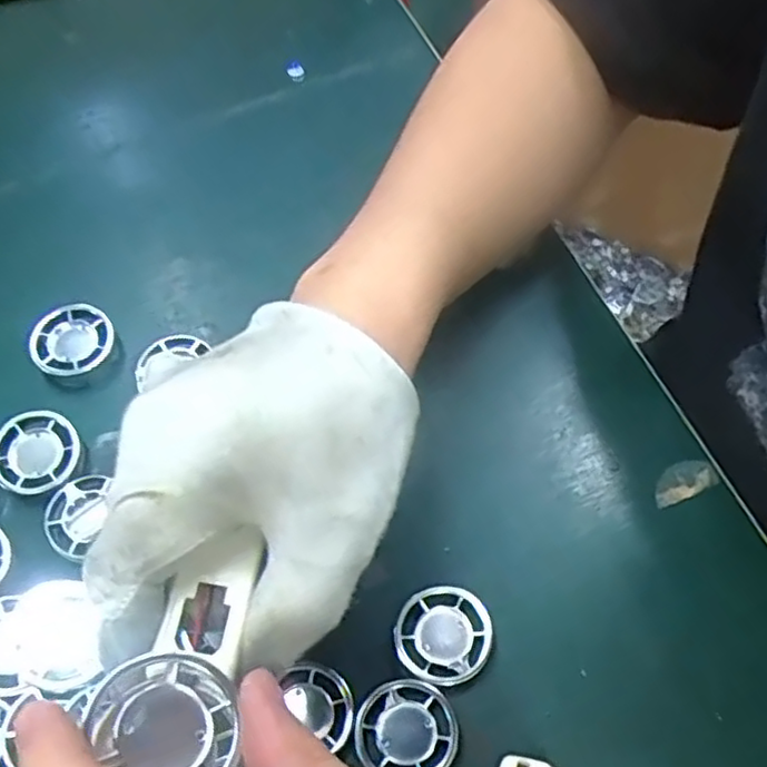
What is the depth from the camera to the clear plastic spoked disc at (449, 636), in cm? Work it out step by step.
Opposite edges: (443, 585), (443, 687)
Actual size parallel to the image plane ≈ 4.1 cm
Size in pixels = 687 − 585 = 102 px
Focal length ≈ 750 px
Depth = focal length × actual size / size in pixels = 750 × 4.1 / 102 = 30.1 cm
